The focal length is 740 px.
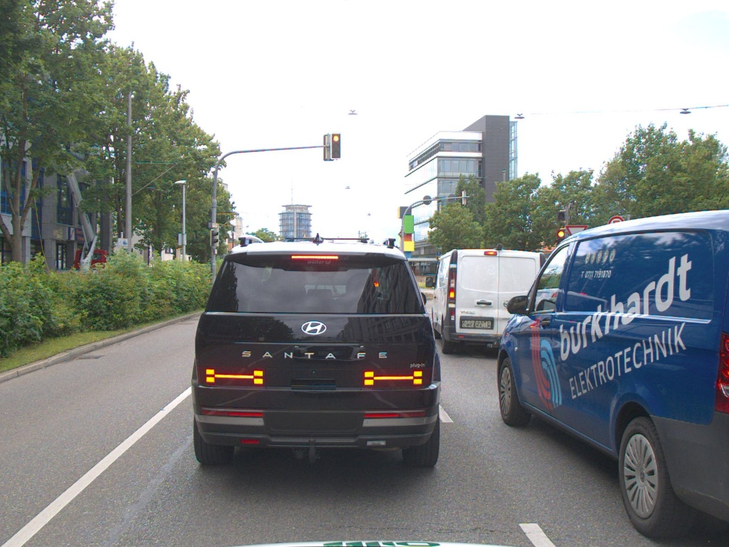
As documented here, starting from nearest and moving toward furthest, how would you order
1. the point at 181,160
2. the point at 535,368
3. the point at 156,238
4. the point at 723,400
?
the point at 723,400, the point at 535,368, the point at 181,160, the point at 156,238

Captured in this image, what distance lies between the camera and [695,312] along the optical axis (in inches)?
160

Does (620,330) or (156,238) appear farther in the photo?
(156,238)

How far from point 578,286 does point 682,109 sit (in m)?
37.9

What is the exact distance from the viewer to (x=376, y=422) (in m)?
4.86

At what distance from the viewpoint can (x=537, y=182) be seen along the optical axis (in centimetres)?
6779

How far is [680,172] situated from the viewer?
148 ft

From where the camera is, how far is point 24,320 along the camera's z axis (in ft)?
40.8

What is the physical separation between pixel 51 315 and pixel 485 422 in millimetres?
10218

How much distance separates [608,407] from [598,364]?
11.4 inches

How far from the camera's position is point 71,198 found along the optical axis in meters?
45.3

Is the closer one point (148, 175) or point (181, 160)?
point (148, 175)

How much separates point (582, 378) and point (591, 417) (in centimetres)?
28

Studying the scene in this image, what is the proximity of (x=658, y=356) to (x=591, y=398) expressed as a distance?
1.11 m

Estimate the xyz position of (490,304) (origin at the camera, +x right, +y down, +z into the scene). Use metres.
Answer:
(2.28, 0.53, 13.38)

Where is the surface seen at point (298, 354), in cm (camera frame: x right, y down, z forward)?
(-43, 51, 480)

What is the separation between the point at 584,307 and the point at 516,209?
198 feet

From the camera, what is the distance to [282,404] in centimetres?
487

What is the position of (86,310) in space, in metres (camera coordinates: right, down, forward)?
(-6.45, 0.82, 16.88)

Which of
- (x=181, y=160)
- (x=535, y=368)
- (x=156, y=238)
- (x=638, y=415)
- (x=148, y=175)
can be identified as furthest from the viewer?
(x=156, y=238)

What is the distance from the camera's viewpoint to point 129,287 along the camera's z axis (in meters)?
17.9

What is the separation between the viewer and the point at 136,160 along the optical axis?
4364 cm

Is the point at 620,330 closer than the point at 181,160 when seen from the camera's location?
Yes
